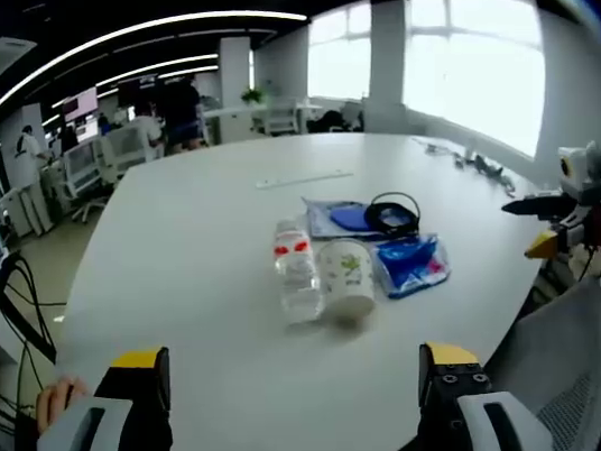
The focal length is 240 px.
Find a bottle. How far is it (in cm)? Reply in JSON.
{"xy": [302, 297], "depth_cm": 26.7}
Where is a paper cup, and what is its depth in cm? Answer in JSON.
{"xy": [344, 258], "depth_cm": 27.2}
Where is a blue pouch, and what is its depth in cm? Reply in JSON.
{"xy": [414, 263], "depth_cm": 32.8}
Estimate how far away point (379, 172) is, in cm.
69.1
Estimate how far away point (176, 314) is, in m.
0.278
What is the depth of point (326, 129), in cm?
246.3
